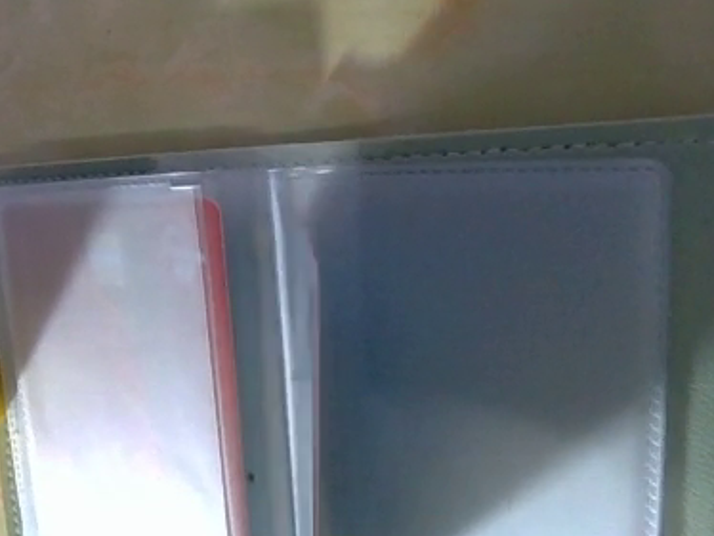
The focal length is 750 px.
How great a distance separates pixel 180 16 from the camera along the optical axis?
137 mm

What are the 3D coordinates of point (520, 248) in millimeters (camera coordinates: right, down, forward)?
(25, -3, 116)

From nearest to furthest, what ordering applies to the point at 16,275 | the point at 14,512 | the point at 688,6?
the point at 688,6 → the point at 16,275 → the point at 14,512

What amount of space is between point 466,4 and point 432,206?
1.22 inches

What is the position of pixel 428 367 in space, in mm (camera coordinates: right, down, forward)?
(12, 17, 125)

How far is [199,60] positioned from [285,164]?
0.026 m

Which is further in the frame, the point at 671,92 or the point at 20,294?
the point at 20,294

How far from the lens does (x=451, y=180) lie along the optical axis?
0.118 m

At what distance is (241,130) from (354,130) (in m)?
0.023

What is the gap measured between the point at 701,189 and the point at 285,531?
3.62 inches

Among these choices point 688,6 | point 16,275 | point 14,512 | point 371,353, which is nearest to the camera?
point 688,6

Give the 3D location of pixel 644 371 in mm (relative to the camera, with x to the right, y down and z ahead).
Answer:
(42, 15, 112)

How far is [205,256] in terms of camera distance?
0.132 m

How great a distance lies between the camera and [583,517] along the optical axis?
118 mm

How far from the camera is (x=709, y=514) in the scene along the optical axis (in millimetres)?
112

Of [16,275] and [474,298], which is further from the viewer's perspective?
[16,275]

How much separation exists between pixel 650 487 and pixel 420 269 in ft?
0.158

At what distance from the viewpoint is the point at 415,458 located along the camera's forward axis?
0.423 ft

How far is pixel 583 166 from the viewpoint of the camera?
0.110m

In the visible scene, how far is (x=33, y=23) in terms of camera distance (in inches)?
6.01

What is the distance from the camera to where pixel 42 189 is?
0.483ft

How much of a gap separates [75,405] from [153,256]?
41mm
